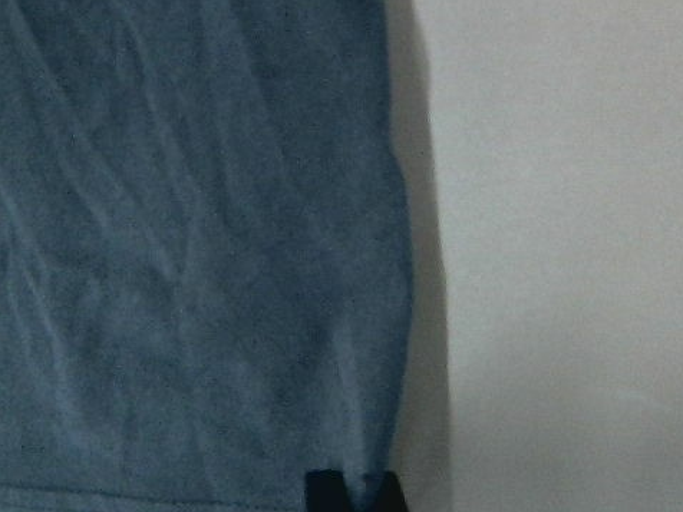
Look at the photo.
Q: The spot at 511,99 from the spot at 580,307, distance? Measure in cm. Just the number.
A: 4.2
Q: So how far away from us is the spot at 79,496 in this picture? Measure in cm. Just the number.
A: 17.9
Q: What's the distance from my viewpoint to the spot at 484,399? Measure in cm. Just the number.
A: 14.2
